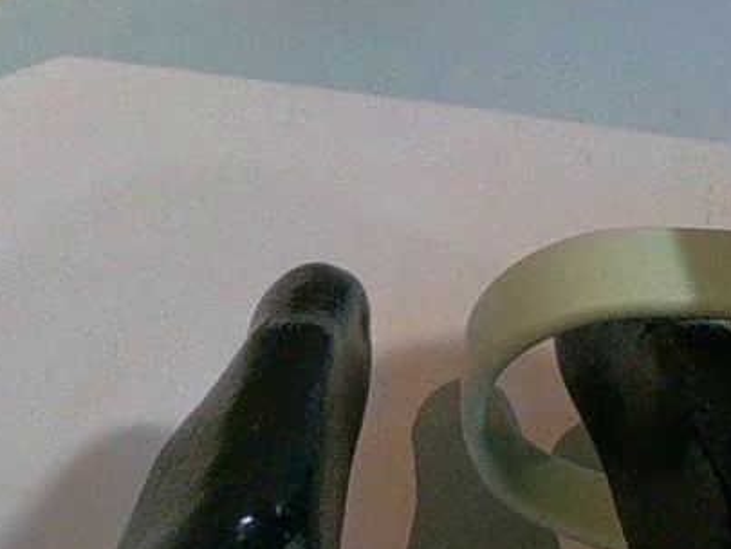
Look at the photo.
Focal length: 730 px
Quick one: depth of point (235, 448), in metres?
0.065 m
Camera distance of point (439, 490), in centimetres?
12.8 cm
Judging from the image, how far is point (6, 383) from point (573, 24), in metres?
0.222 m
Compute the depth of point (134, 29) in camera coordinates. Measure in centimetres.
27.6 cm
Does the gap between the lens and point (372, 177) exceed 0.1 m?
yes
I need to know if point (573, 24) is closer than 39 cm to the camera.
yes
